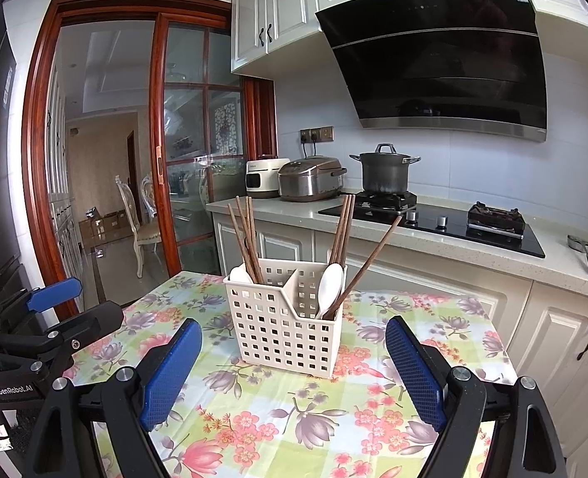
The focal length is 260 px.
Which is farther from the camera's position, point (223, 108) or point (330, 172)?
point (223, 108)

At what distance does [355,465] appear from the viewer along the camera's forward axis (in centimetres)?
19.1

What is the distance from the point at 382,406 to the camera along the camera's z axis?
10.54 inches

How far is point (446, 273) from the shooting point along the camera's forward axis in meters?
0.62

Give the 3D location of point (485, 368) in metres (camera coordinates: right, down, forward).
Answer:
(0.308, 0.201, 0.286)

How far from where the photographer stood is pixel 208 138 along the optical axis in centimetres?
152.0

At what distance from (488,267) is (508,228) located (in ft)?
0.85

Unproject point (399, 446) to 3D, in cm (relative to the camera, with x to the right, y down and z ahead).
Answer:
(12.2, 23.5, 20.3)

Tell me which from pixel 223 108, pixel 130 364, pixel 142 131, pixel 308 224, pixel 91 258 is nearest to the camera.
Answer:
pixel 130 364

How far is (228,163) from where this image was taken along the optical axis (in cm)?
169.2

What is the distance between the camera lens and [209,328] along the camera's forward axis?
0.46m

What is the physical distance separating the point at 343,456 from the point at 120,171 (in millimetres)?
6134

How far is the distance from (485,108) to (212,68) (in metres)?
1.60

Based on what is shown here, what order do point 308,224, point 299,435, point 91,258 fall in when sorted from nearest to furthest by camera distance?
point 299,435 < point 308,224 < point 91,258

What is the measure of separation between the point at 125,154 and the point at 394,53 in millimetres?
5755

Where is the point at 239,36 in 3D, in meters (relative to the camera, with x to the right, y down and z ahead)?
(-0.335, -1.272, 1.217)

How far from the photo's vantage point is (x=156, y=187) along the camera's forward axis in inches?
51.31

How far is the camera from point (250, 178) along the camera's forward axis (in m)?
1.43

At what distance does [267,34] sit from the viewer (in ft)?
3.52

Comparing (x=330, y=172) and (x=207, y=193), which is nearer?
(x=330, y=172)

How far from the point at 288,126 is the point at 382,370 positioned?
5.367 ft

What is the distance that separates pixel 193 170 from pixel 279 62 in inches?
33.54
